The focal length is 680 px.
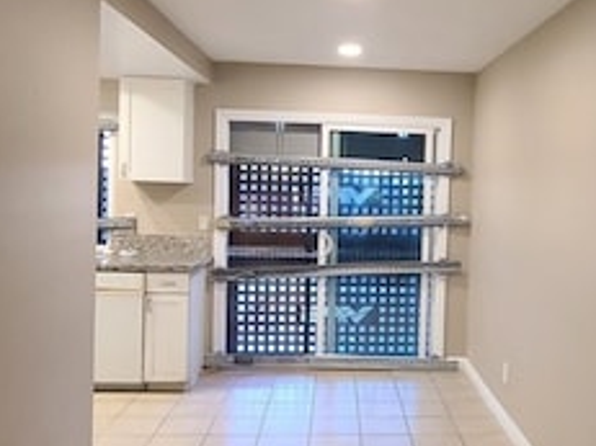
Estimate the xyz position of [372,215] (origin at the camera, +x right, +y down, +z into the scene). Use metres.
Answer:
(0.63, -0.06, 5.43)

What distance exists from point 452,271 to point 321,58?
77.2 inches

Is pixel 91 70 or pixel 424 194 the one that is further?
pixel 424 194

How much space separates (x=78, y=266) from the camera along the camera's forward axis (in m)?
2.77

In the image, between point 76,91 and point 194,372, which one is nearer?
point 76,91

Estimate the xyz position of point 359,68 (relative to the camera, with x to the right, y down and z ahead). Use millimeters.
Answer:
(505, -1193, 5208)

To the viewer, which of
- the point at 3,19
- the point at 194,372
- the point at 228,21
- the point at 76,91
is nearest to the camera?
the point at 3,19

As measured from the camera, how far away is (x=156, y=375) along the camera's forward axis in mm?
4860

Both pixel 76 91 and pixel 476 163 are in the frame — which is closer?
pixel 76 91

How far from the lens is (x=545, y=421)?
3269mm

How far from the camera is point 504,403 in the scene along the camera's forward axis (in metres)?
4.12

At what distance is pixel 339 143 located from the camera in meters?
5.43

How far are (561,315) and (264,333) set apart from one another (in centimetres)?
298

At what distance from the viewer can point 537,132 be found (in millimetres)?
3566

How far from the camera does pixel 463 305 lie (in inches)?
212

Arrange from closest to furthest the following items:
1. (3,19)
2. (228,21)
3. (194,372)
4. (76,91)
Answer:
(3,19) → (76,91) → (228,21) → (194,372)

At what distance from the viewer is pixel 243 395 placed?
4806 millimetres

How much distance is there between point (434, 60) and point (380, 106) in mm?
698

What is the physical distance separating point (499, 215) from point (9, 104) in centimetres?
318

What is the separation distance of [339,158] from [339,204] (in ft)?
1.22

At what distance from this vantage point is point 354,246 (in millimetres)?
5481

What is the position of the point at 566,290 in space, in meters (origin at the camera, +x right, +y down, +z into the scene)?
(1.28, 0.32, 3.05)

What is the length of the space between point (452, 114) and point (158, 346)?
280 centimetres
